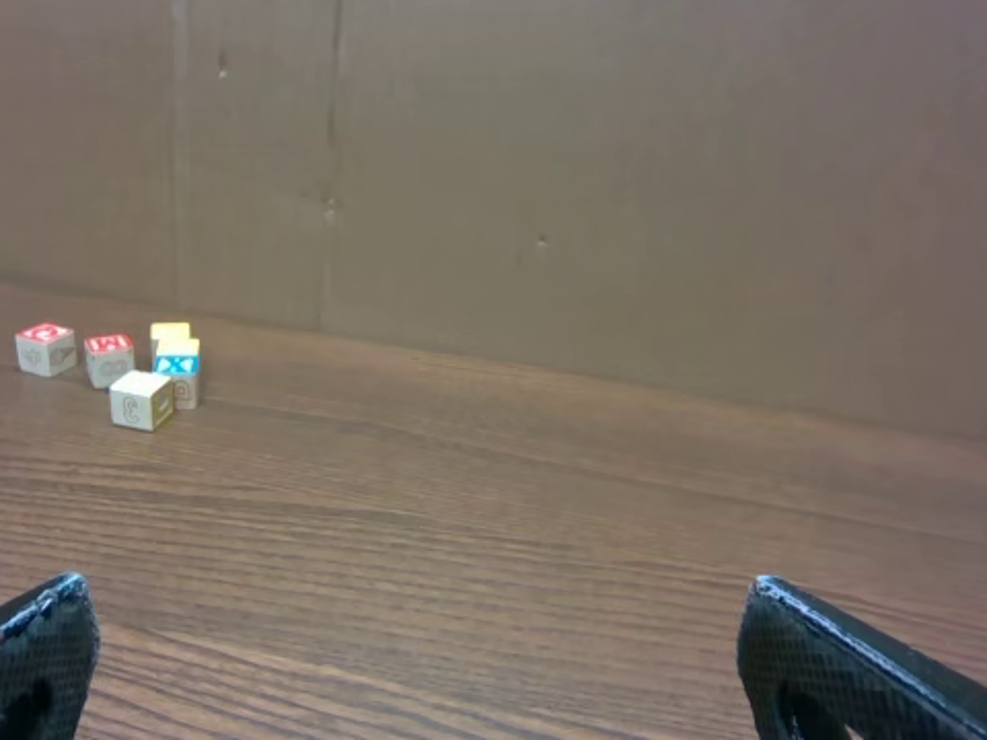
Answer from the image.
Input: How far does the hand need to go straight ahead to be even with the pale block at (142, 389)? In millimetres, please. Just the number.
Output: 331
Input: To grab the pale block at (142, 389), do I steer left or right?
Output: left
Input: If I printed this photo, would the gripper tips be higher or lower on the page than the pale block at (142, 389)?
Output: lower
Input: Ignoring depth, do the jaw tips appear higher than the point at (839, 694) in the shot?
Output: yes
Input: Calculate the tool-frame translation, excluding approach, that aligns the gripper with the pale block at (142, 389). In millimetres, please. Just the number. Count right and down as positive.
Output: [-186, 130]
